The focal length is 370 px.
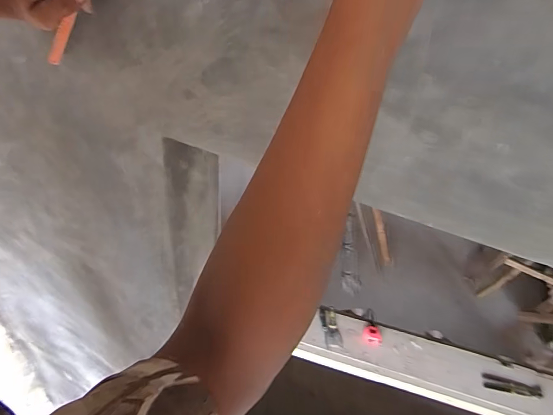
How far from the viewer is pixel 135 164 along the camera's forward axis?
50.8 cm

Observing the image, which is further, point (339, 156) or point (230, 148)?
point (230, 148)

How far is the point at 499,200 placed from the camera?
330 millimetres

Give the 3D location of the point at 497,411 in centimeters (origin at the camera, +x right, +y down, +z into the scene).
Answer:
(83.8, 77.8, 147.6)

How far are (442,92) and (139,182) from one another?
0.40 m

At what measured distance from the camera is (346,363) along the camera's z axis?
1568mm

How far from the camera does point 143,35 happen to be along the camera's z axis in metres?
0.39

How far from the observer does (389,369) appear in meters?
1.56

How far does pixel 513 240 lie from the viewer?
0.34 meters

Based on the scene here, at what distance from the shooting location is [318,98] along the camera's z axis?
0.19m

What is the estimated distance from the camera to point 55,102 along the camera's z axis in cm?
52.2

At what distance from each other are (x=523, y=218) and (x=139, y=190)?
0.46 m

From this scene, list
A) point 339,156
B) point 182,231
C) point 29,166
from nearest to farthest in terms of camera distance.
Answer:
1. point 339,156
2. point 182,231
3. point 29,166

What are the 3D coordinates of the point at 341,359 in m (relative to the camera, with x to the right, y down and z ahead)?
(0.268, 0.644, 1.579)

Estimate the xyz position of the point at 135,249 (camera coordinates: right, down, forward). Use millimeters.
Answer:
(-249, 74, 631)

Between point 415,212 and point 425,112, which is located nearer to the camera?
point 425,112

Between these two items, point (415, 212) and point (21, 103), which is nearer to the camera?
point (415, 212)

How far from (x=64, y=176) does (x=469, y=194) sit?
605mm

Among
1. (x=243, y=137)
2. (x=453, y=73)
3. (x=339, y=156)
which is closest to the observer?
(x=339, y=156)

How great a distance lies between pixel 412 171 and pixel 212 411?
264mm

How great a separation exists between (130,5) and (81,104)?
18.5 centimetres

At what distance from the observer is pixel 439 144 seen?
0.33 m

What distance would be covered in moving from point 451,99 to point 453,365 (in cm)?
159.6
